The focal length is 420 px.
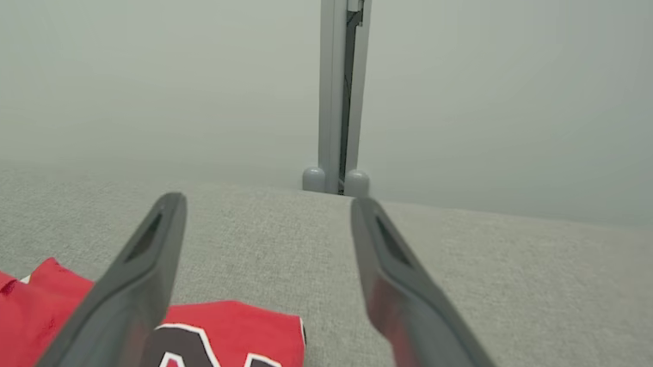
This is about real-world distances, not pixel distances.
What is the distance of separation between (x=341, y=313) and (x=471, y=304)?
3.39 inches

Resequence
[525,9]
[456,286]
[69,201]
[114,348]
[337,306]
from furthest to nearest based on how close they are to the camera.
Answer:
[525,9]
[69,201]
[456,286]
[337,306]
[114,348]

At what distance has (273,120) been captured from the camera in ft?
2.199

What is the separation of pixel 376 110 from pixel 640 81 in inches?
12.82

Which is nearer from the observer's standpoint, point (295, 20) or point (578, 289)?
point (578, 289)

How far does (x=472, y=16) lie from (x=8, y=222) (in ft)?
1.861

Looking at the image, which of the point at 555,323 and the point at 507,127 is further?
the point at 507,127

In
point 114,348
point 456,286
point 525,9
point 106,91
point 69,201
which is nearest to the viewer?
point 114,348

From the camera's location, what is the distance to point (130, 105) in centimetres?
70.2

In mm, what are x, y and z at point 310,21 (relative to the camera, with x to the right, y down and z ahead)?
(-25, -226, 586)

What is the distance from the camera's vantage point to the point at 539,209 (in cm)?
66.9

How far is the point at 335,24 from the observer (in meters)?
0.586

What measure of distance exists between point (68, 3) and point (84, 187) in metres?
0.406

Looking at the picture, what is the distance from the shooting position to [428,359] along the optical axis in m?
0.072

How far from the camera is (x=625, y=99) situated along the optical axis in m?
0.571

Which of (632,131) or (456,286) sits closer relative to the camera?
(456,286)

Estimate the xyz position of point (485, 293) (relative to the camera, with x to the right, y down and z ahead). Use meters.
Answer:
(0.105, 0.074, 0.295)

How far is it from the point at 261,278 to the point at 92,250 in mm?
139

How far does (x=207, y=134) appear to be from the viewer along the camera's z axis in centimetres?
70.4

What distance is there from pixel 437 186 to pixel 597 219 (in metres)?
0.231

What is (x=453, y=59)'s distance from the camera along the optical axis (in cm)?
58.3

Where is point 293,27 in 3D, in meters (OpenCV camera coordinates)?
(-0.048, -0.223, 0.593)

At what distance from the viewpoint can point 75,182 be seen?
41.7 cm
